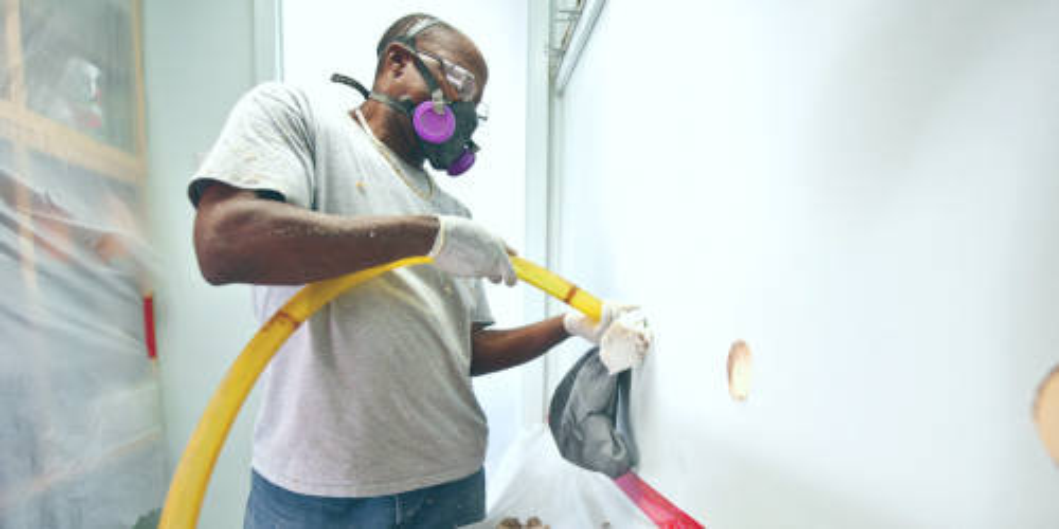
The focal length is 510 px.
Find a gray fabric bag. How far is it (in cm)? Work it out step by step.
Pixel: (589, 417)
Edge pixels: (581, 358), (598, 470)
Span in the image = sqrt((598 - 581)^2 + (470 - 358)^2) = 113 px
Real span ≈ 19.1 cm
Distance from the camera = focal length * real span / span in the image = 510 * 19.1 / 113 = 86.2 cm
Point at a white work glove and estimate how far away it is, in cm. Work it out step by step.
Pixel: (471, 250)
Edge pixels: (439, 233), (517, 276)
Span in the image = sqrt((517 - 439)^2 + (276 - 233)^2) = 89 px
Real span ≈ 12.5 cm
Distance from the camera = focal length * real span / span in the image = 510 * 12.5 / 89 = 71.6 cm
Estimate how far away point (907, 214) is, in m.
0.39
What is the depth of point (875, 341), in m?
0.41
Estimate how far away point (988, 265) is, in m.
0.35
